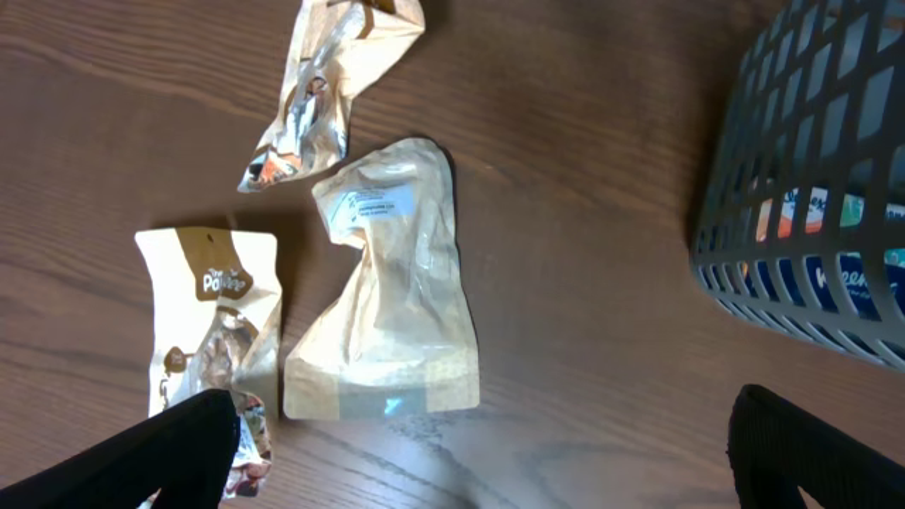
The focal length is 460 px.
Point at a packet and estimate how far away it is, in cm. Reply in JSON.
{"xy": [382, 361], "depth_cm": 35.9}
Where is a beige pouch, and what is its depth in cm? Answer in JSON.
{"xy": [212, 266], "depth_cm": 38.7}
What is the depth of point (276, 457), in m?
0.389
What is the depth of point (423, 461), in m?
0.381
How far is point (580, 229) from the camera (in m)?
0.385
